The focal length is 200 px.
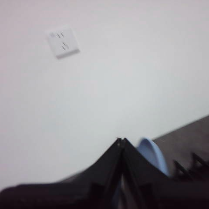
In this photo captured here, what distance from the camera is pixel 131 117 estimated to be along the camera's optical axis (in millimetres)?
841

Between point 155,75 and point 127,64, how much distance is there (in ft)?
0.423

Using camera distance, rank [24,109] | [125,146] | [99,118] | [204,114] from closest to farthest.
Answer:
[125,146], [24,109], [99,118], [204,114]

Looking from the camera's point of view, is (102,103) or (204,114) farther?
(204,114)

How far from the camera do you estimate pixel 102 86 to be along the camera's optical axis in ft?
2.591

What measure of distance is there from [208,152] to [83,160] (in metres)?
0.492

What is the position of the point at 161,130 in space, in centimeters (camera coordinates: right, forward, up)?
(26.0, 88.1, -11.8)

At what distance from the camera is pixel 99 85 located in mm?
786

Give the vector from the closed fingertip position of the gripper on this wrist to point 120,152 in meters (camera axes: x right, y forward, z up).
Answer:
(-0.003, -0.015, 0.004)

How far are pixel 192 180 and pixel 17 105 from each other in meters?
0.632

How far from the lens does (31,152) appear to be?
0.809 m

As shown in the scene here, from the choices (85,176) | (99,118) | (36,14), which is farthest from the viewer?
(99,118)

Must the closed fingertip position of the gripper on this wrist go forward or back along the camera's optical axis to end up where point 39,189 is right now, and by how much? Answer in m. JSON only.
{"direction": "back", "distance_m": 0.065}

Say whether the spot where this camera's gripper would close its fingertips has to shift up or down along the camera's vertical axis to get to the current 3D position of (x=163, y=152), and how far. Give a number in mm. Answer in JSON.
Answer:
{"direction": "down", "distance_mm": 157}

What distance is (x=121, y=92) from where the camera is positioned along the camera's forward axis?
2.649 feet

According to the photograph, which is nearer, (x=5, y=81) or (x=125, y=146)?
(x=125, y=146)

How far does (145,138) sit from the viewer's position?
528 mm

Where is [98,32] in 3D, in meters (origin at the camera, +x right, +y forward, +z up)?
(-0.023, 0.738, 0.267)

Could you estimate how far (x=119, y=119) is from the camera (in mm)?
835

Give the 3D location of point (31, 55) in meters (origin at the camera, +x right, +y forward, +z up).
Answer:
(-0.254, 0.723, 0.174)

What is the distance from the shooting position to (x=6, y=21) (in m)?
0.687

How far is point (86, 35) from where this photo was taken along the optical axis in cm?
73.5

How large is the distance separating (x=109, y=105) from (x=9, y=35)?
1.391 ft

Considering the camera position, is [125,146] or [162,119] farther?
[162,119]

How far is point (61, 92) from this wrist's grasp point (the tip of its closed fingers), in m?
0.674

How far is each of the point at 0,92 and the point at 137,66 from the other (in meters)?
0.514

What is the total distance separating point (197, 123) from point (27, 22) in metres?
0.780
